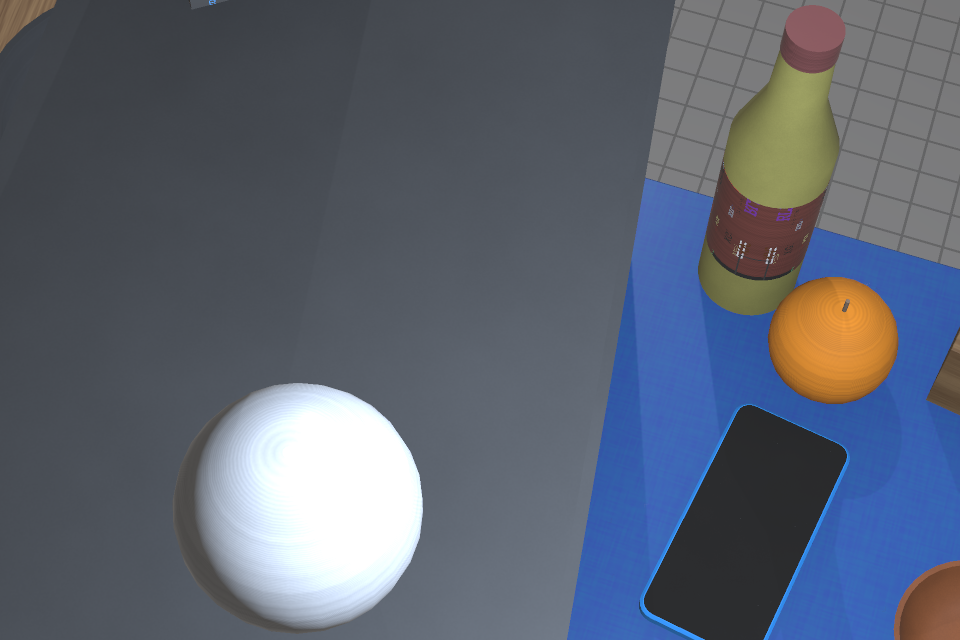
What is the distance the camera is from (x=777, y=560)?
0.97m

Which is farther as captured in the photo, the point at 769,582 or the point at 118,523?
the point at 769,582

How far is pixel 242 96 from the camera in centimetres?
62.5

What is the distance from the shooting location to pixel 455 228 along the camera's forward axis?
0.60 metres

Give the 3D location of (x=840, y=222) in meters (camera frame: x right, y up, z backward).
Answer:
(0.444, 0.120, -2.171)

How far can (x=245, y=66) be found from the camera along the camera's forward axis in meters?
0.63

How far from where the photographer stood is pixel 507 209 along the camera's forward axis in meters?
0.60

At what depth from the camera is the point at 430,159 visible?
61.2cm

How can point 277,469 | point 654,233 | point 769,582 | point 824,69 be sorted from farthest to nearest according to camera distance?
point 654,233 → point 769,582 → point 824,69 → point 277,469

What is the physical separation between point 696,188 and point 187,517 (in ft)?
5.77

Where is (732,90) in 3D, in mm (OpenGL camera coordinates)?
(325, 296, -2272)

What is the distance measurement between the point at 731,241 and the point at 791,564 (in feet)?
0.61

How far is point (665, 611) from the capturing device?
95.7 cm

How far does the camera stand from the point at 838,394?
0.99m

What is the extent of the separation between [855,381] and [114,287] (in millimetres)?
524

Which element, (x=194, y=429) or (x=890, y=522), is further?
(x=890, y=522)

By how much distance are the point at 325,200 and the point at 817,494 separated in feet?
1.58
